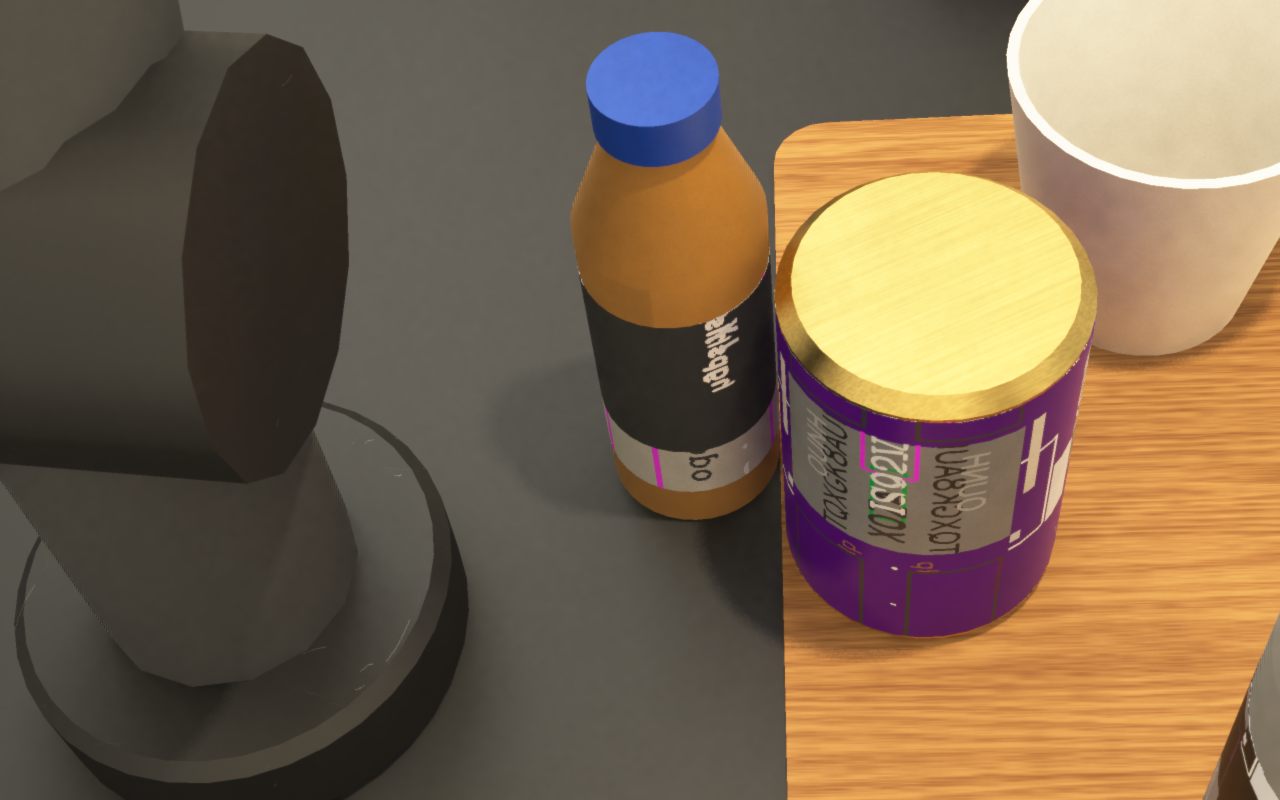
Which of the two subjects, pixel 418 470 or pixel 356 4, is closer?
pixel 418 470

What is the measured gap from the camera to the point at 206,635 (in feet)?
1.42

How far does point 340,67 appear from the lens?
633 mm

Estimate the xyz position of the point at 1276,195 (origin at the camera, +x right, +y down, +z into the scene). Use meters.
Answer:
(0.164, -0.053, 0.459)

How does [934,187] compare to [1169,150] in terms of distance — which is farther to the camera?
[1169,150]

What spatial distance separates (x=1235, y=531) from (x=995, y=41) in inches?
7.99

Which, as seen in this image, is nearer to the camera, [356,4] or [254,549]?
[254,549]

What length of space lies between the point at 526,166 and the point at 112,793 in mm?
242

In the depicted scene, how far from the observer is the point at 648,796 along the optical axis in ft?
1.52

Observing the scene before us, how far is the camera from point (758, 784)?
462 millimetres

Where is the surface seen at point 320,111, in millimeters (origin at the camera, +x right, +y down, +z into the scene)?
(-68, -61, 379)

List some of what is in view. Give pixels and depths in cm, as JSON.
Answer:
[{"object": "can", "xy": [929, 397], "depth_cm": 39.3}, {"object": "cup", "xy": [1159, 122], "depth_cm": 53.8}]

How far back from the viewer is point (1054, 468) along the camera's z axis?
0.43 metres

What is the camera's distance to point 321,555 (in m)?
0.44

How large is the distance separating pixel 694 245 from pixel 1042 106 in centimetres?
15.0

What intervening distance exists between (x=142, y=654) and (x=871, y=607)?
187 millimetres

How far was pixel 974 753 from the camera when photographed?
0.46 meters

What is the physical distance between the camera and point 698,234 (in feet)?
1.37
